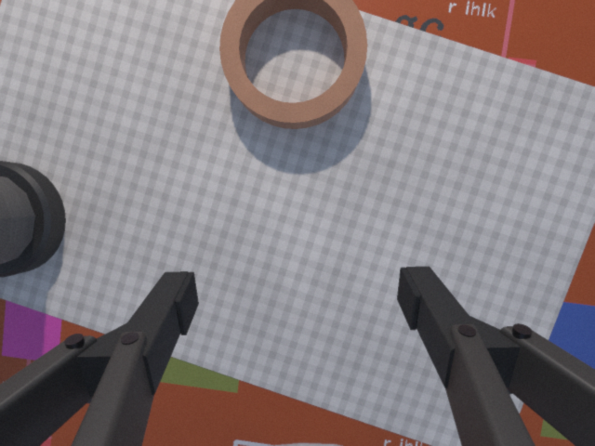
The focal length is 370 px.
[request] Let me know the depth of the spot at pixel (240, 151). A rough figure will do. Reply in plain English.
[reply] That's 29 cm.
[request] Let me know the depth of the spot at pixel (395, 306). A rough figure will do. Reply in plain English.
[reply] That's 29 cm.
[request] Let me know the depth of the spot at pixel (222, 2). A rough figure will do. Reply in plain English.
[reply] That's 28 cm.
